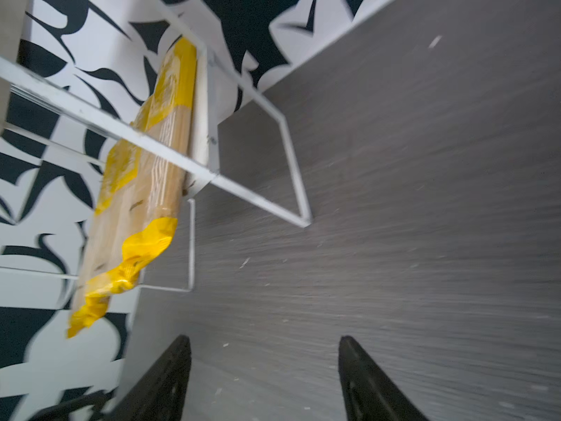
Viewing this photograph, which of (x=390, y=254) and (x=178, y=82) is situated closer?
(x=390, y=254)

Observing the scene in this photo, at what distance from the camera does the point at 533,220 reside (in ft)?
0.616

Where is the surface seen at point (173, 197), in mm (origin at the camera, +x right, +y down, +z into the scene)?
(-93, -10, 197)

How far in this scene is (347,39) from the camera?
0.380 metres

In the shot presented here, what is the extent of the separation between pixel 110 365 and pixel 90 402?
469 mm

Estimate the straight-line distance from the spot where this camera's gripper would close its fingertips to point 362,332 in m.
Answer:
0.176

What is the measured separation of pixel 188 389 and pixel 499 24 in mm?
583

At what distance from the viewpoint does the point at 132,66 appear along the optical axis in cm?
50.3

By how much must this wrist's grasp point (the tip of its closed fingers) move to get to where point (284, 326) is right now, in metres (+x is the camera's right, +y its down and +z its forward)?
(0.011, 0.084, 0.201)

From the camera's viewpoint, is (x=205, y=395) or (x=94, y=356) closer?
(x=205, y=395)

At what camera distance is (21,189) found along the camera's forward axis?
52.2 cm

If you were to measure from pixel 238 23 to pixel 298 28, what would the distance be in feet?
0.351

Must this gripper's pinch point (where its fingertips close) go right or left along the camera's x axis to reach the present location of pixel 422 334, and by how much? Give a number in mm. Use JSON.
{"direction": "right", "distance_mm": 126}

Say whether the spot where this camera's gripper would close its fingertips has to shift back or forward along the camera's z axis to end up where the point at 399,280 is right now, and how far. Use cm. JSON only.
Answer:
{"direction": "forward", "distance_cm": 13.5}

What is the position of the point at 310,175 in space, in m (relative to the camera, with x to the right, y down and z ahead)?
(0.041, -0.046, 0.340)

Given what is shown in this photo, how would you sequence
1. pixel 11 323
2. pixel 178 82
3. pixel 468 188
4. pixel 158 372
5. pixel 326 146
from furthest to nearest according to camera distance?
pixel 11 323
pixel 326 146
pixel 178 82
pixel 468 188
pixel 158 372

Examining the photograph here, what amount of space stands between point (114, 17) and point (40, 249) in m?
0.519

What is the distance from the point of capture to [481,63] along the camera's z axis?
24.5 cm

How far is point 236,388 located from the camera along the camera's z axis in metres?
0.312

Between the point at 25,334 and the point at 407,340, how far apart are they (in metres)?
0.761

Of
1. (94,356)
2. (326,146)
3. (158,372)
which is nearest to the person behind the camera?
(158,372)

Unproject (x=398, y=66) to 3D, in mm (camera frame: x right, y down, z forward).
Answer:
(144, -166, 304)

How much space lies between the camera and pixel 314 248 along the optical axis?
0.300m

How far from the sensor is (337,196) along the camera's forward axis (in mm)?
302

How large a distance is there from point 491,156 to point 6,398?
0.905 metres

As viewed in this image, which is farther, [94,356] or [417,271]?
[94,356]

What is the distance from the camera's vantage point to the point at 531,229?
187 millimetres
